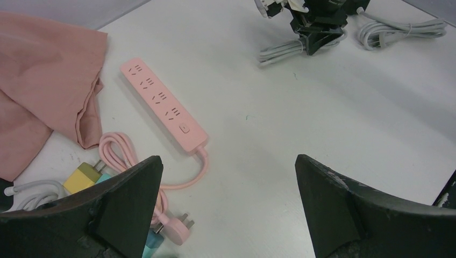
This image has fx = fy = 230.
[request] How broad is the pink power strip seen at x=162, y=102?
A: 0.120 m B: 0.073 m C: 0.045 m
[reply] C: 0.045 m
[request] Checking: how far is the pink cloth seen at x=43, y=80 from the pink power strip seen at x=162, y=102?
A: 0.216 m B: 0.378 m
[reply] A: 0.216 m
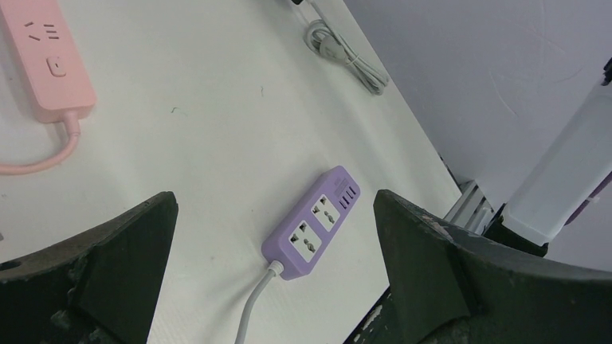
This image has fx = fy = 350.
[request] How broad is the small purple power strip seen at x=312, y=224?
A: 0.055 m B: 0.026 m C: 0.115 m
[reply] A: 0.055 m
